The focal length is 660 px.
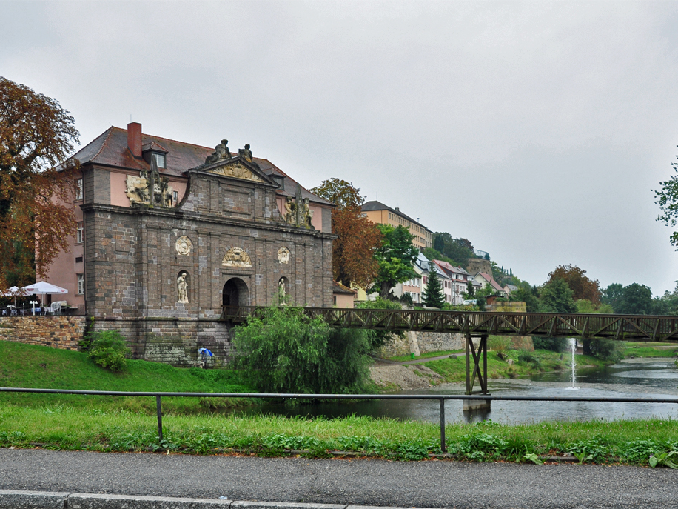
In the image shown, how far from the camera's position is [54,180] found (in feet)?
109

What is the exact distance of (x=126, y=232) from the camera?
36.0 meters

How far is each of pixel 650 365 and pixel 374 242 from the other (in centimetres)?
2813

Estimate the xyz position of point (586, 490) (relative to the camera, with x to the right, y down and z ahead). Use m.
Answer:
(2.51, 2.39, 6.66)

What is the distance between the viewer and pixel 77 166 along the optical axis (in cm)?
3480

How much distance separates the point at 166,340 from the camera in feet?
120

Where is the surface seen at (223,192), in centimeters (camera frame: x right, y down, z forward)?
(-705, -379, 4042)

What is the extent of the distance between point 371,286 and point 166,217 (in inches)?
1472

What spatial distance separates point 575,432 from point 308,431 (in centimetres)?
368

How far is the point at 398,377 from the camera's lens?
45.2 metres

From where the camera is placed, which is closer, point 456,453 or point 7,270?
point 456,453

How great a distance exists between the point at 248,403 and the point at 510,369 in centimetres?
3980

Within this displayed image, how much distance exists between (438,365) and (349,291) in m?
9.23

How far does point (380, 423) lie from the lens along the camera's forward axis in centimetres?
1122

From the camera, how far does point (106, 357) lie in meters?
31.5

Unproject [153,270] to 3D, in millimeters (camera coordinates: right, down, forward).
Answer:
(-10212, 857, 36639)

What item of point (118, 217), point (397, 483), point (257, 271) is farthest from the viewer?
point (257, 271)

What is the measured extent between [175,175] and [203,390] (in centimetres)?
1281

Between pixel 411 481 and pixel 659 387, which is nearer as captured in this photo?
pixel 411 481

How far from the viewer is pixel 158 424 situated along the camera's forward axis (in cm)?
905

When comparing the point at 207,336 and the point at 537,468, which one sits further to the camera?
the point at 207,336

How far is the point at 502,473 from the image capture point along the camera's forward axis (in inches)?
288

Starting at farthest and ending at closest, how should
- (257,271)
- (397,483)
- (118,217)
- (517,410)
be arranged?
(257,271) > (118,217) > (517,410) > (397,483)
